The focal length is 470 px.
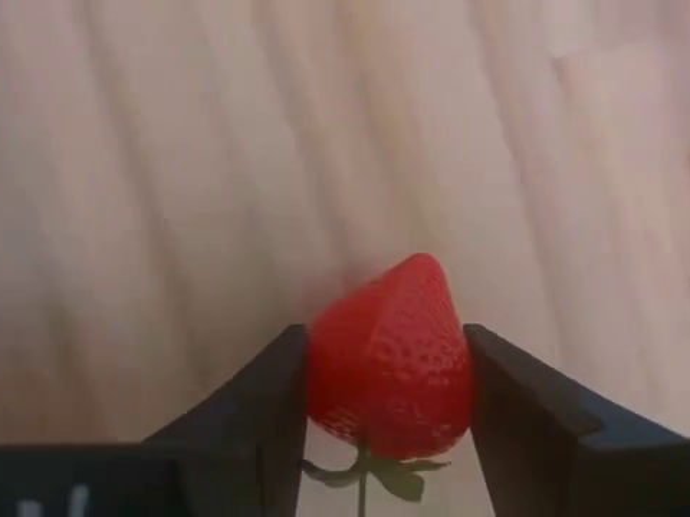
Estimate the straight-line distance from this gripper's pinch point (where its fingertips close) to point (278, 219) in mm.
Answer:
39

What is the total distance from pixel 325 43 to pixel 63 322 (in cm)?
8.7

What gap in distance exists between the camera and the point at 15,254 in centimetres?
9.5

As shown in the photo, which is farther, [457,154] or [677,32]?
[677,32]

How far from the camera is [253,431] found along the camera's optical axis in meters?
0.061

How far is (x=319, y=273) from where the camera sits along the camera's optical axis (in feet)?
0.370

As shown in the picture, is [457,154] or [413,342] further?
[457,154]

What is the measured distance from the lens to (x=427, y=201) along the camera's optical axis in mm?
121

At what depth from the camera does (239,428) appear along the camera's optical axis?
0.061 metres

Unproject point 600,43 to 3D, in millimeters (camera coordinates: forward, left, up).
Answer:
(136, -75, 63)

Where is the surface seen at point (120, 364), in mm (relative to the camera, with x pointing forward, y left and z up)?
(100, 49, -23)

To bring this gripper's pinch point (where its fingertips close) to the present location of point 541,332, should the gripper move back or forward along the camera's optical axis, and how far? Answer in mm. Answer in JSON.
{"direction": "forward", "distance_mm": 22}

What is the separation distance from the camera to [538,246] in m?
0.130

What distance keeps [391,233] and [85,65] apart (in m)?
0.078

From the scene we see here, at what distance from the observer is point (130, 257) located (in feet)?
0.331

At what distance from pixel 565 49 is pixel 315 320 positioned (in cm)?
10.6

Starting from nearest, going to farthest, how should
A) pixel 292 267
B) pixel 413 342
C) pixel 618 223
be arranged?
pixel 413 342 < pixel 292 267 < pixel 618 223

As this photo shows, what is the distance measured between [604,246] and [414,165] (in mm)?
65

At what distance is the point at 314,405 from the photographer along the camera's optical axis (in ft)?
0.310

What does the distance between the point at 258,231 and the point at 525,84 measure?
0.278 ft

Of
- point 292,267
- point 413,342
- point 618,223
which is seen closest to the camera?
point 413,342

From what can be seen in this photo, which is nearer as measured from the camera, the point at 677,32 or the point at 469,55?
the point at 469,55

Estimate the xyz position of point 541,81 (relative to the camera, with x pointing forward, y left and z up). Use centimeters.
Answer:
(13.1, -5.5, 5.0)

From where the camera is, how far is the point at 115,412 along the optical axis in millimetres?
100

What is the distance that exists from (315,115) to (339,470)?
0.086m

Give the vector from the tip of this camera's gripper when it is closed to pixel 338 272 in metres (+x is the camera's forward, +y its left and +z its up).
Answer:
(0.005, 0.012, 0.016)

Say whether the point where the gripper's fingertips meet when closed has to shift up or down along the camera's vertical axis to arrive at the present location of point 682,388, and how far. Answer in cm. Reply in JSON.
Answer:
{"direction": "down", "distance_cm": 2.2}
